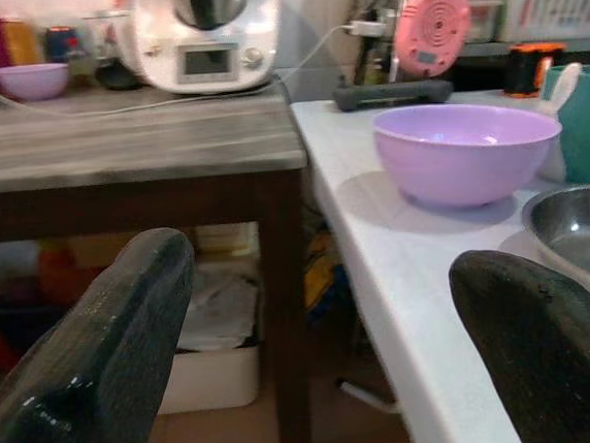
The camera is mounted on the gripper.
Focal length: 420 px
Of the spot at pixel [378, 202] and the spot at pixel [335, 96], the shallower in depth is the spot at pixel [378, 202].
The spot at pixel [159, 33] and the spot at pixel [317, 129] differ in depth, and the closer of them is the spot at pixel [317, 129].
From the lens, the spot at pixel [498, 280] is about 3.4 inches away.
